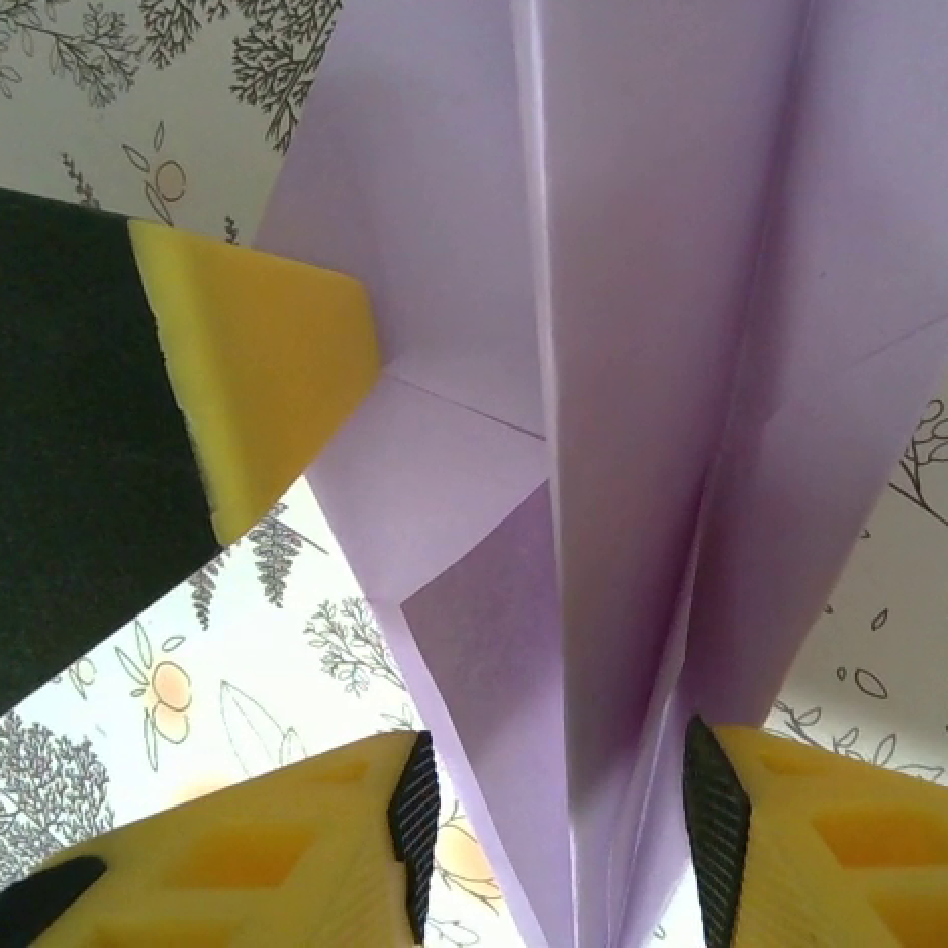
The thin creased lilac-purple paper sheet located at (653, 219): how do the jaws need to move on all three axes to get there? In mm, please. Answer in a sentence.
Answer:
Seen from the gripper's frame, the fingertips reach the thin creased lilac-purple paper sheet located at (653, 219) by moving 10 millimetres to the right, 59 millimetres up and 23 millimetres forward.
